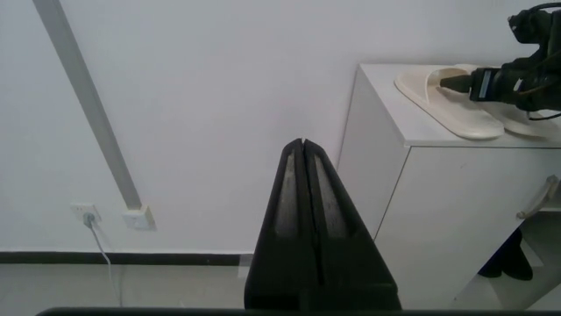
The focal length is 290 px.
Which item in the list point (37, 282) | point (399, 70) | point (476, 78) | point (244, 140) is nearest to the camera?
point (476, 78)

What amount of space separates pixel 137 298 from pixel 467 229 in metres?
0.817

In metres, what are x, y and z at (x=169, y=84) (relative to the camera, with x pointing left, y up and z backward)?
(0.201, 0.143, -0.520)

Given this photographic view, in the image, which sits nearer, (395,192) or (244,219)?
(395,192)

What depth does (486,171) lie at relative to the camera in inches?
13.89

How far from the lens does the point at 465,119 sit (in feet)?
1.091

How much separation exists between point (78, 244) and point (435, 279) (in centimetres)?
89.1

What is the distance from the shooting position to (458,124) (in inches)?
12.86

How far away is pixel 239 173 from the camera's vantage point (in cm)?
64.9

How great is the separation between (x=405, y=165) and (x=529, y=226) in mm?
513

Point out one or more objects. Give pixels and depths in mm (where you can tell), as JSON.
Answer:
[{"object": "metal handle", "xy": [542, 195], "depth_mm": 386}, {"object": "socket", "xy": [85, 211], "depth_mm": 703}, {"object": "grey cable duct", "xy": [88, 104]}]

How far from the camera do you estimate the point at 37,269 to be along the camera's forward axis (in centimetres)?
81.5

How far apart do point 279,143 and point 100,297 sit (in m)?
0.667

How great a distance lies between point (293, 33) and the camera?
0.481 meters

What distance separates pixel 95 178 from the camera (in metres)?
0.643

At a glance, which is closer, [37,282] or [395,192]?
[395,192]

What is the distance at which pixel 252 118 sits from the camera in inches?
22.39

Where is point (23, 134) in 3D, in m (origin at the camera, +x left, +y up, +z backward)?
(0.518, 0.057, -0.568)
